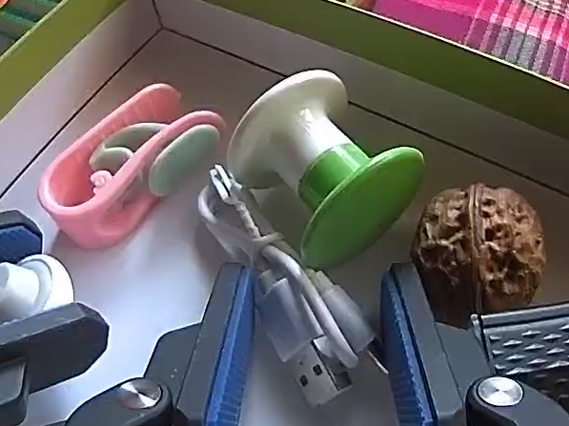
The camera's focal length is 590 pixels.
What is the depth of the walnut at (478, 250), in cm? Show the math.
Physical size ≈ 2.7 cm
Edge pixels: (417, 271), (542, 229)
Apparent size = √((542 − 417)² + (271 − 229)²) = 132 px
Depth = focal length × physical size ÷ apparent size = 590 × 2.7 ÷ 132 = 12.1 cm
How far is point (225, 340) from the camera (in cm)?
9.4
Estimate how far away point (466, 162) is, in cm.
14.8
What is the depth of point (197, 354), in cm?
8.8
